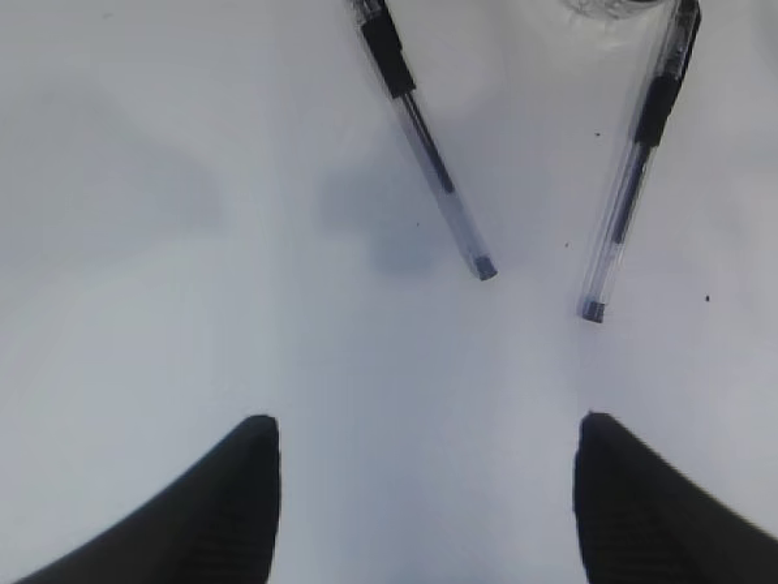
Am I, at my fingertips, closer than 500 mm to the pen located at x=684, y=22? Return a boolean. True
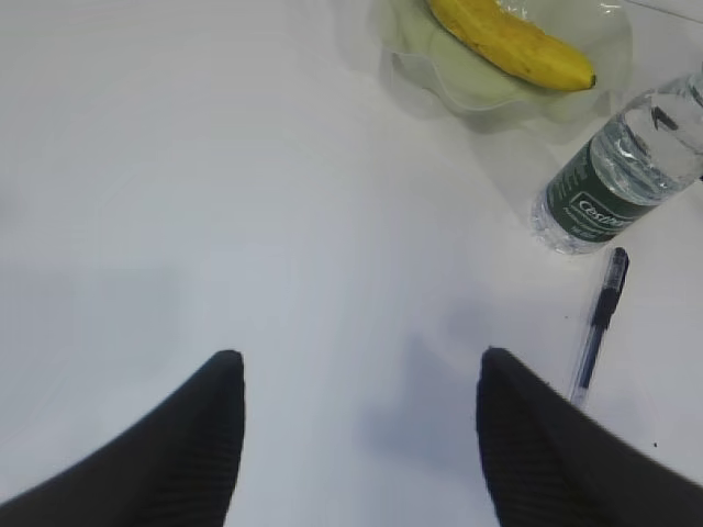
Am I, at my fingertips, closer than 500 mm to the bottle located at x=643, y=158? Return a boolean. True
